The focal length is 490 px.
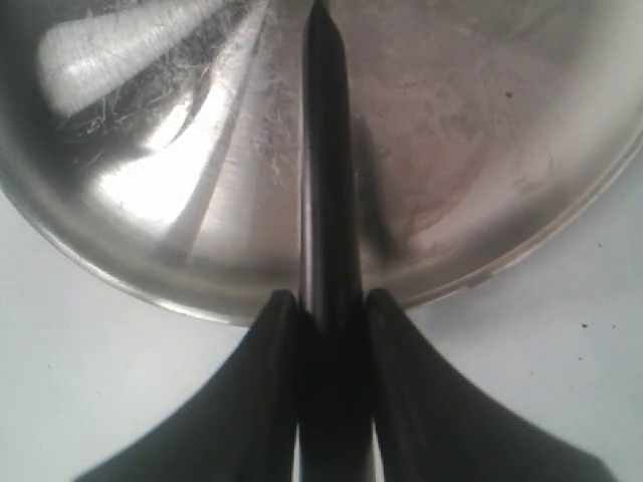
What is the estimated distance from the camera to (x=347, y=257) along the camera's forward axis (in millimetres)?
111

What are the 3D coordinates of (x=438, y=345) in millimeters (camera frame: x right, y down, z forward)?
(39, 41, 162)

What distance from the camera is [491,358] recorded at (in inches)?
6.25

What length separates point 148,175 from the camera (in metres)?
0.182

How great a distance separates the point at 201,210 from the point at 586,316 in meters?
0.131

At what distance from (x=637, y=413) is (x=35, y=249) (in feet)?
0.704

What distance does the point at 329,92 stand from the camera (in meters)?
0.125

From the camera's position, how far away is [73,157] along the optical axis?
0.610 feet

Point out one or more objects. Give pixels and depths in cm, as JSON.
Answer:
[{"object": "black knife", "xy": [324, 151], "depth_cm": 11.9}, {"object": "plate", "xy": [152, 201], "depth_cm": 18.0}]

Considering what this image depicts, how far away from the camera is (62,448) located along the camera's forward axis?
0.183 metres

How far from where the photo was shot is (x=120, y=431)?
179 millimetres

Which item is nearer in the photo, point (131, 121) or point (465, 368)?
point (465, 368)

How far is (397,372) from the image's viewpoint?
9.0 cm

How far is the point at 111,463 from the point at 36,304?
14.8 cm

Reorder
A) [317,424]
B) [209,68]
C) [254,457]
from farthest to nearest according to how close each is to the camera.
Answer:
[209,68], [317,424], [254,457]

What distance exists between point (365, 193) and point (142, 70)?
0.096m

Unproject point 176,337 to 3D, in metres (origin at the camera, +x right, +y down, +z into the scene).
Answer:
(-0.052, 0.042, 0.179)

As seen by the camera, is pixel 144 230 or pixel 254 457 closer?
pixel 254 457
